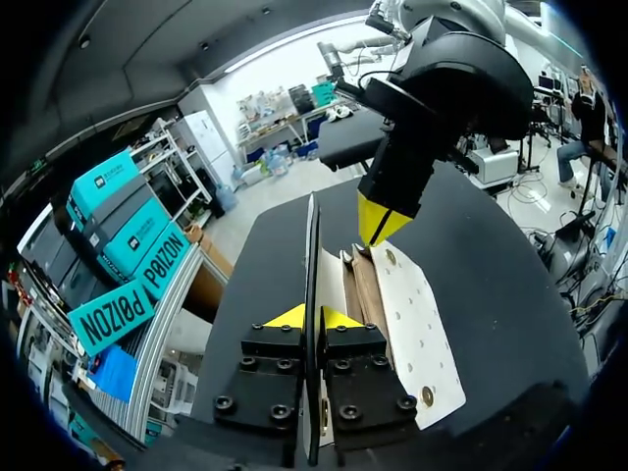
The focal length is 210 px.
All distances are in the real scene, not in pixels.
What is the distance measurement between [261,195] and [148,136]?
2.354 meters

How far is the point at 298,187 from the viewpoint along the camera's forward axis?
9.832 feet

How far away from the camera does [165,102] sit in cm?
322.3

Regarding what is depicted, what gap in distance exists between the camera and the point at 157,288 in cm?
63.2

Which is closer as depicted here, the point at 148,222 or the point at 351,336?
the point at 351,336

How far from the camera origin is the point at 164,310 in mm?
589

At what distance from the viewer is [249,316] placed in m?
0.398

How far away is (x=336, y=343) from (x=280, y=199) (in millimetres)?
2956

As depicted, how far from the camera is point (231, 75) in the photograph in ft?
12.223

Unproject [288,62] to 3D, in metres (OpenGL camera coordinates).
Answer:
(-0.572, 3.957, -3.571)

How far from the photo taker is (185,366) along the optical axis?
0.782 meters

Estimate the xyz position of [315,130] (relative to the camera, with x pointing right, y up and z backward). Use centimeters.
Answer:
(3.8, 221.7, -411.6)

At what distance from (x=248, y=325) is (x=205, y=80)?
225.03 inches

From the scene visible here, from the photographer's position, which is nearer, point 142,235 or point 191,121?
point 142,235

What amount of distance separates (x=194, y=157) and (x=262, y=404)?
4.343m

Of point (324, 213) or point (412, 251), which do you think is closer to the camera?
point (412, 251)

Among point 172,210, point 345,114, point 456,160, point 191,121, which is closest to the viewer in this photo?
point 456,160

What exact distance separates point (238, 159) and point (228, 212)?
159.7 cm

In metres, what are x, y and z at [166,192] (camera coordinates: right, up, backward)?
(-2.340, 0.646, -2.652)

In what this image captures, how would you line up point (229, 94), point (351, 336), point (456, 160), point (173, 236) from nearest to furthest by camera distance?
point (351, 336) < point (456, 160) < point (173, 236) < point (229, 94)

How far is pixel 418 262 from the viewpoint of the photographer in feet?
1.102

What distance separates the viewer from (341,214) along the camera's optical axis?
0.542 metres

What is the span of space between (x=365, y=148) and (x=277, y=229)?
0.633 metres
